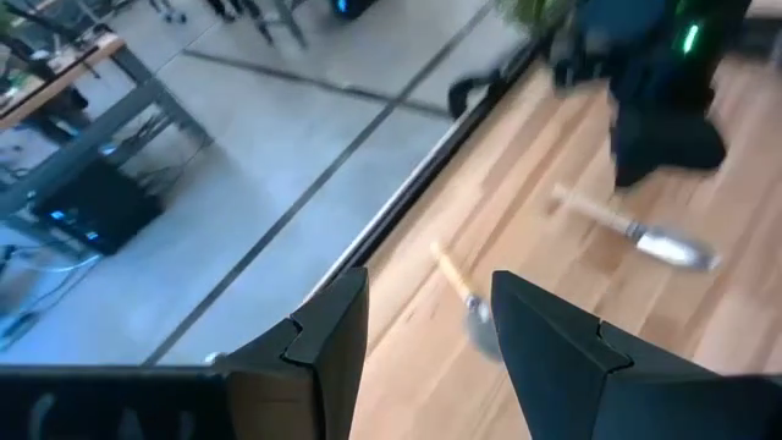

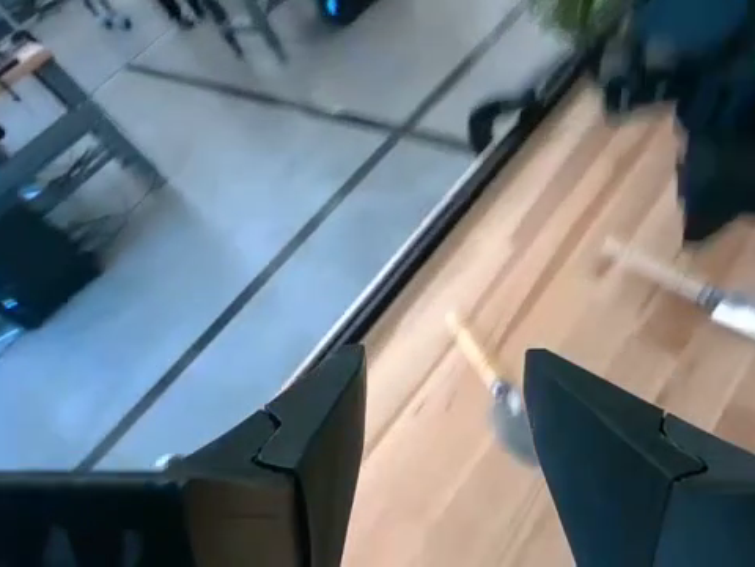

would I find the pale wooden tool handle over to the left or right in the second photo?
Right
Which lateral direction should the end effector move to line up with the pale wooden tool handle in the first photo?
Right
